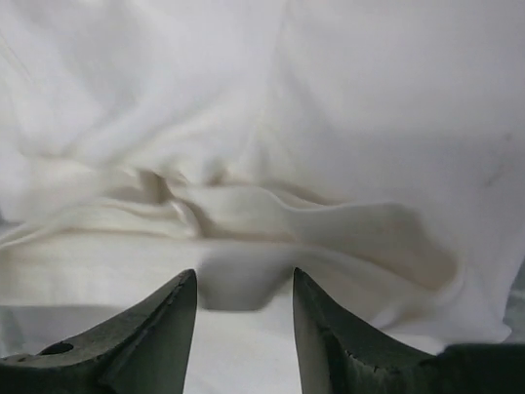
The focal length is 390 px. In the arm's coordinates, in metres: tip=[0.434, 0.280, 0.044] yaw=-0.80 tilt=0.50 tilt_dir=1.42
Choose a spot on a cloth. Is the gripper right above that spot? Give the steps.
Cloth: at (364, 143)
Going straight down, the gripper lands at: (255, 261)
Error right in the picture ≈ 0.039 m
Error up in the picture ≈ 0.050 m
Picture right, in the arm's axes = (cos(yaw), sin(yaw)) = (cos(-0.80), sin(-0.80)) = (0.697, -0.717)
Picture up, in the arm's axes = (-sin(yaw), cos(yaw)) = (0.717, 0.697)
Move = error right · picture right + error up · picture up = 0.039 · (0.697, -0.717) + 0.050 · (0.717, 0.697) = (0.063, 0.007) m
Target = tip + move = (0.434, 0.280) + (0.063, 0.007) = (0.497, 0.287) m
Length of the move = √(0.063² + 0.007²) = 0.063 m
Lined up (within 0.02 m)? 0.063 ≥ 0.02, so no
